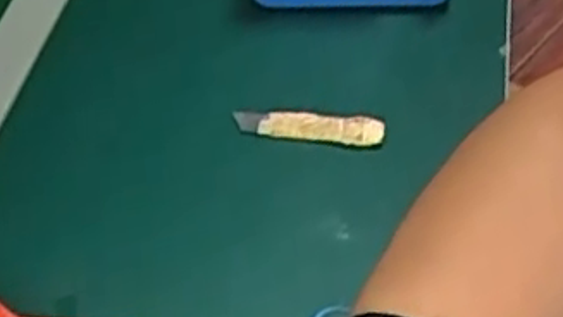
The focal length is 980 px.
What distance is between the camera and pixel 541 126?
1.472 feet

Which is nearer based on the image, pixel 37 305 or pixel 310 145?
pixel 37 305

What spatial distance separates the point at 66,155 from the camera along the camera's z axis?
0.60 metres

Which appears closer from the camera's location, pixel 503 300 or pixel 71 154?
pixel 503 300

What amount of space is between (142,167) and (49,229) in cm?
7.0

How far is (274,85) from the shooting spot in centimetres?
62.1

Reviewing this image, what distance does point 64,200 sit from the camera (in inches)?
21.83

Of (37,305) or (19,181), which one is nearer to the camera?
(37,305)

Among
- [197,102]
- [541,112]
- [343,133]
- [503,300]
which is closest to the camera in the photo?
[503,300]

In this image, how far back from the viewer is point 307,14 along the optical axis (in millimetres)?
644

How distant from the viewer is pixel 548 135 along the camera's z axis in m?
0.44

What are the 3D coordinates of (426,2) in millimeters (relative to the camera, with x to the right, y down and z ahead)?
(95, -102, 633)

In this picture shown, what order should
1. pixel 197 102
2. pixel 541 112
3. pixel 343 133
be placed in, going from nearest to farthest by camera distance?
pixel 541 112 → pixel 343 133 → pixel 197 102

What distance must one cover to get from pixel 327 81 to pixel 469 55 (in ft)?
0.30

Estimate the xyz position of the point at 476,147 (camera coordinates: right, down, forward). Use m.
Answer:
(0.092, -0.005, 0.460)

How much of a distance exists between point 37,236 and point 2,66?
0.494 ft

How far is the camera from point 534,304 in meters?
0.41

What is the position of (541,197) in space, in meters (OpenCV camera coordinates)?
(0.112, 0.017, 0.420)

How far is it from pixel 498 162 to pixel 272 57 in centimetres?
22.7

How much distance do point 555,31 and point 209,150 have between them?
101.7 centimetres

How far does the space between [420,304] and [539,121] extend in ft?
0.38

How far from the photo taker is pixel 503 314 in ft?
1.32

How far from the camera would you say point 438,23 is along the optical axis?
636 millimetres
